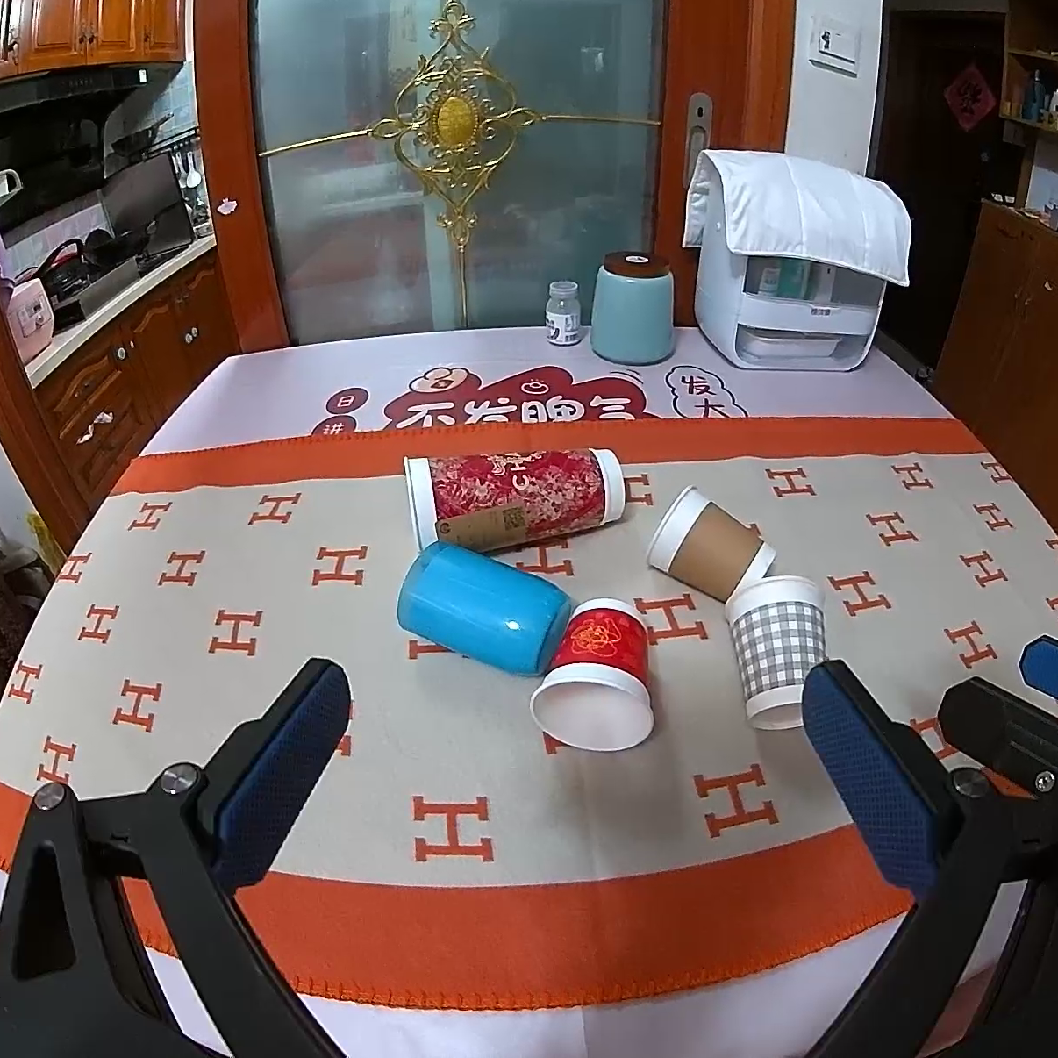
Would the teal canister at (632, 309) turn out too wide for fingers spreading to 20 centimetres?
no
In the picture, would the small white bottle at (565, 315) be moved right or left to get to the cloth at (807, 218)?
right
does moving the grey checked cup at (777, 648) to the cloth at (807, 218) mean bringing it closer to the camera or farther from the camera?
farther
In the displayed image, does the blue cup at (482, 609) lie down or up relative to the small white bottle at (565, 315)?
down
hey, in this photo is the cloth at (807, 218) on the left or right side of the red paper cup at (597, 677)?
right
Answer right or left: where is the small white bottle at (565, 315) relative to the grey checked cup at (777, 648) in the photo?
left
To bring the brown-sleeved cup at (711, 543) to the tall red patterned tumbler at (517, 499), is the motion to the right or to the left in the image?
left
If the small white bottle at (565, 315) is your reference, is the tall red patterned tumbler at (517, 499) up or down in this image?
down
